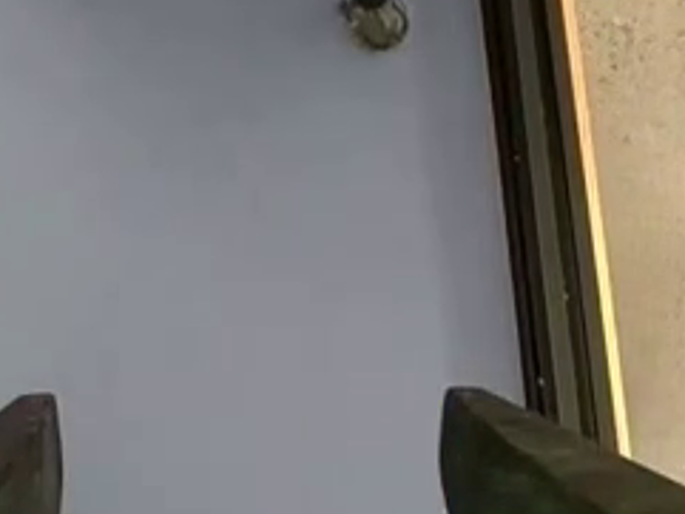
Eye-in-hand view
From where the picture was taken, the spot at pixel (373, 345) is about twelve inches away.
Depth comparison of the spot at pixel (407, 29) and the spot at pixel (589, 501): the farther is the spot at pixel (407, 29).
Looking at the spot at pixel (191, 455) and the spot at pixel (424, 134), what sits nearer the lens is the spot at pixel (191, 455).
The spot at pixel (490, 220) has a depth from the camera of thirteen inches.
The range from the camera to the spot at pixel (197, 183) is twelve inches.
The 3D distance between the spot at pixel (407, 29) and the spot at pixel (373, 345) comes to four inches.
